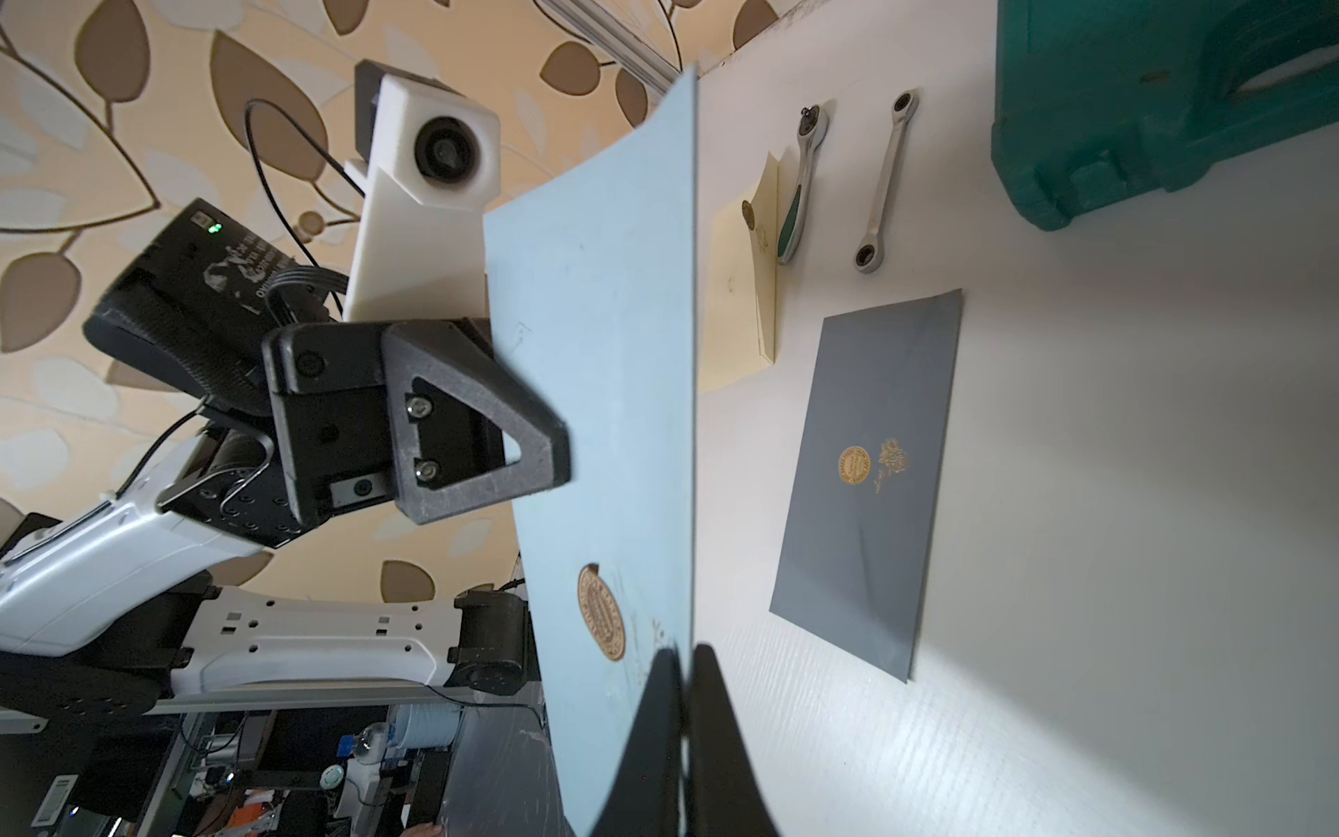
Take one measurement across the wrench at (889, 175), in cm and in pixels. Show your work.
True size ≈ 14.4 cm
Endpoints: (865, 272), (911, 89)
Apparent size = √((911 − 865)² + (272 − 89)²) = 189 px
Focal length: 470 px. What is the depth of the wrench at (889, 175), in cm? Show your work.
Depth = focal length × true size ÷ apparent size = 470 × 14.4 ÷ 189 = 35.8 cm
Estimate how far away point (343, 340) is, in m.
0.173
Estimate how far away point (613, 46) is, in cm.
75.0
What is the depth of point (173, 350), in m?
0.203
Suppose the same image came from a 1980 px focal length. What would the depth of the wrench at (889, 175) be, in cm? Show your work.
Depth = focal length × true size ÷ apparent size = 1980 × 14.4 ÷ 189 = 150.9 cm
